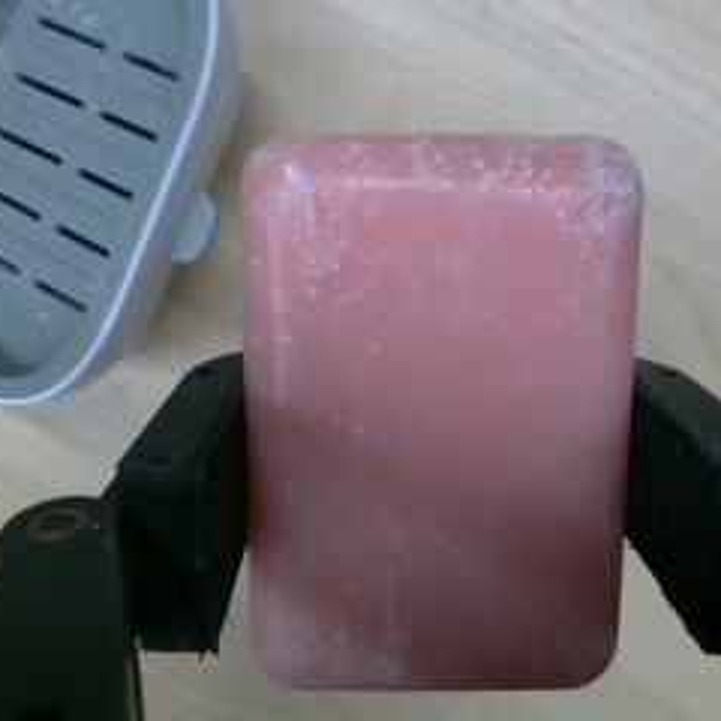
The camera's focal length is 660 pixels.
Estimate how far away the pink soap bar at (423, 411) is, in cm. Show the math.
Real span: about 4.7 cm
Opposite edges: (247, 411), (629, 411)
Span in the image = 629 - 247 = 382 px
Depth = focal length * real span / span in the image = 660 * 4.7 / 382 = 8.1 cm
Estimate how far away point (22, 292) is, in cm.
18.3
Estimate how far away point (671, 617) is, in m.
0.22
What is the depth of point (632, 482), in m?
0.09
